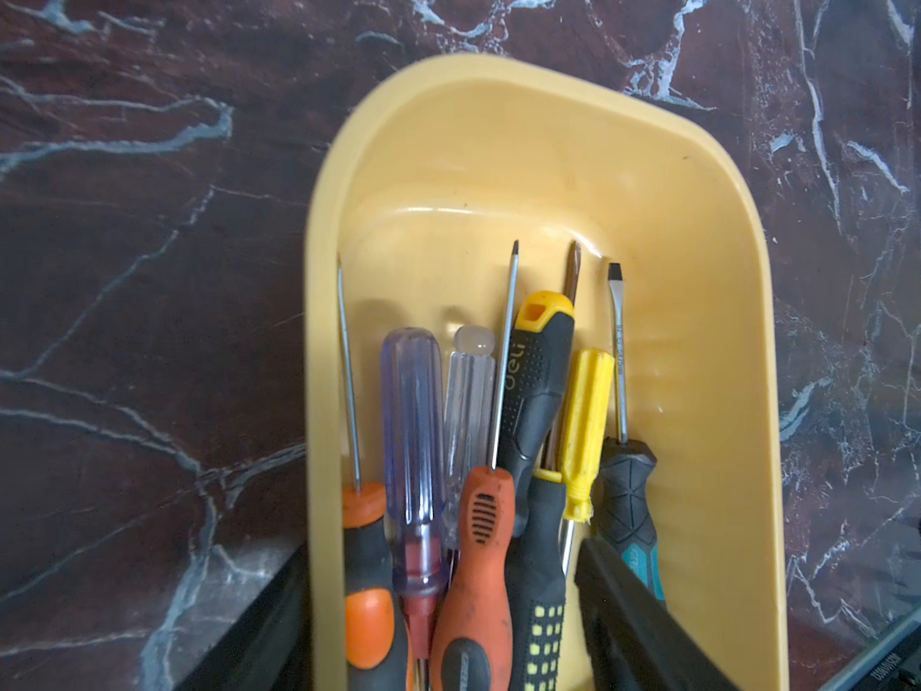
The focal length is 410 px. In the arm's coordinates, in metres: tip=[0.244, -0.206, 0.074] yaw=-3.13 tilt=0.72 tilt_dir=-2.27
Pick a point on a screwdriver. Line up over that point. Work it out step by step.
Screwdriver: pixel (375, 621)
Going straight down, the gripper lands at: (387, 498)
Gap right in the image ≈ -0.005 m
Gap up in the image ≈ -0.031 m
Image right, in the arm's axes = (cos(yaw), sin(yaw)) = (cos(-3.13), sin(-3.13)) = (-1.000, -0.012)
Image up, in the arm's axes = (-sin(yaw), cos(yaw)) = (0.012, -1.000)
Move = gap right * image right + gap up * image up = -0.005 * (-1.000, -0.012) + (-0.031) * (0.012, -1.000) = (0.005, 0.031) m
New position = tip + move = (0.244, -0.206) + (0.005, 0.031) = (0.249, -0.175) m
Distance to move = sqrt(0.005^2 + 0.031^2) = 0.031 m
Lined up already (within 0.02 m)? 0.031 >= 0.02, so no
